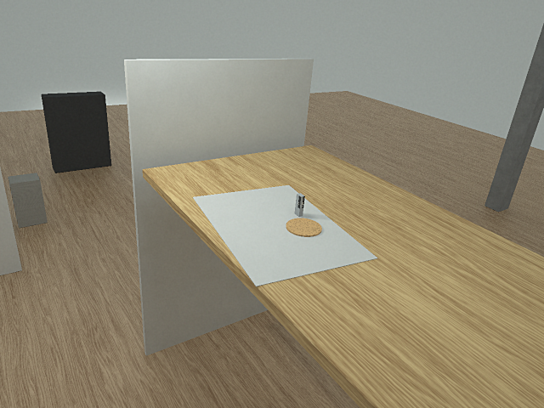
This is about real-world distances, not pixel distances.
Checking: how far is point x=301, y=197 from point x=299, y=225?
about 7.3 cm

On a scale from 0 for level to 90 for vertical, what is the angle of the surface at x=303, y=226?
about 0°

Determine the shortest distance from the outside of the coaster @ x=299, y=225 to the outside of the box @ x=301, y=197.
about 1.2 cm

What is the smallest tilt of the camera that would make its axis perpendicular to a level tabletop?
about 64°

